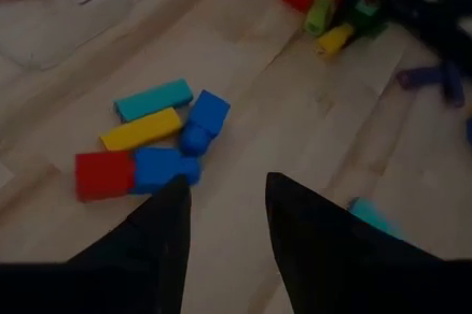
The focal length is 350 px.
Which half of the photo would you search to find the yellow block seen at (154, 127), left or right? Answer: left
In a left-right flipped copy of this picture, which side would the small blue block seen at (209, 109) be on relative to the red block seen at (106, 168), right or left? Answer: left
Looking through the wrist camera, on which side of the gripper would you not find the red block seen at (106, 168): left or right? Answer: right
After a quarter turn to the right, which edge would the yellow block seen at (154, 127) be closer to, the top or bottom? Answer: top
